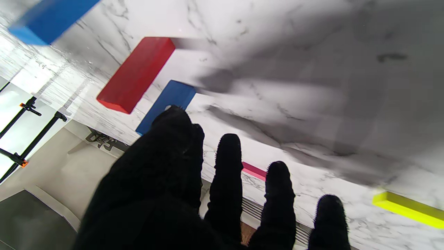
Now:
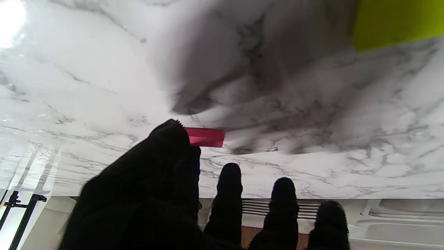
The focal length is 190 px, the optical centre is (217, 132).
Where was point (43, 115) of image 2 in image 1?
hidden
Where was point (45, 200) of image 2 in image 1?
[65, 120]
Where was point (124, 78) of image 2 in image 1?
[255, 148]
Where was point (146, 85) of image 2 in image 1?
[262, 154]
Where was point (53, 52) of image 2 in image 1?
[234, 131]
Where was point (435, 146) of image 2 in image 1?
[390, 237]
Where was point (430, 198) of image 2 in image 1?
out of view
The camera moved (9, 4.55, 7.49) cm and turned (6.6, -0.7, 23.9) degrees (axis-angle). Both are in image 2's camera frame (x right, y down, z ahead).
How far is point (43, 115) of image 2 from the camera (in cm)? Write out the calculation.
Match in image 1: hidden, so can't triangulate
Estimated depth ≈ 13.7 cm
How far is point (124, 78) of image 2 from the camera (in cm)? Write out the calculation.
Match in image 1: (255, 148)
Lens distortion: small
Without the rotation = (255, 148) rotated by (-6.6, 0.7, -23.9) degrees = (266, 152)
Shift in x = 266 - 124 = 142 px
Pixels from centre = 266 - 217 = 49 px
Depth = (focal length * move right - pixels from centre * move ahead) / shift = (190 * 9 - 49 * 7.49) / 142 = (1710 - 367.01) / 142 = 1342.99 / 142 = 9.5 cm
